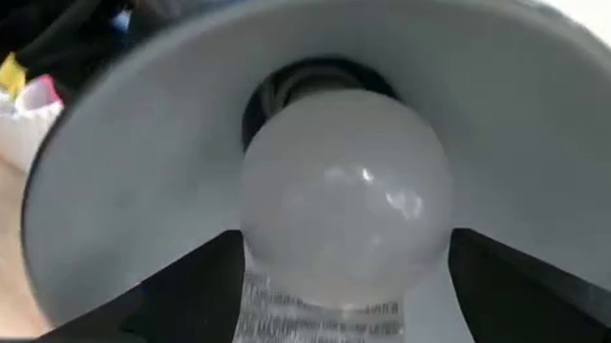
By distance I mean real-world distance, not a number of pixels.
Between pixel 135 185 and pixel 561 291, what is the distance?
0.107 meters

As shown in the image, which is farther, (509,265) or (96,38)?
(96,38)

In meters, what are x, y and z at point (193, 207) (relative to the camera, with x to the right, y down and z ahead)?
(-0.038, 0.012, 0.143)

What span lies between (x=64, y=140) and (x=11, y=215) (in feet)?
1.678

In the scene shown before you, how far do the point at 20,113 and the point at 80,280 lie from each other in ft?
1.352

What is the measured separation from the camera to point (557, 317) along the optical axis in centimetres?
6.6

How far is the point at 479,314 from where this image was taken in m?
0.090

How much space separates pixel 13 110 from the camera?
1.513 ft

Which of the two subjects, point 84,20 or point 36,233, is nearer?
point 36,233

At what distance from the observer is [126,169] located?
0.116 m

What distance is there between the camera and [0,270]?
455 mm

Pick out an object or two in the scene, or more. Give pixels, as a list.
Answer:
- small white frosted lightbulb (345, 206)

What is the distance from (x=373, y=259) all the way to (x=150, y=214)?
0.074m

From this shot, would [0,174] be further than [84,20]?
Yes

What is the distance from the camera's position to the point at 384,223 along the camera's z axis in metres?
0.093

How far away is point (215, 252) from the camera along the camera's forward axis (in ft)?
0.294

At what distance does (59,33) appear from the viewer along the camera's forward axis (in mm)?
211

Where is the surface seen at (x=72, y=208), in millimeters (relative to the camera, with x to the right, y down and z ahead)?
(-59, 9, 107)
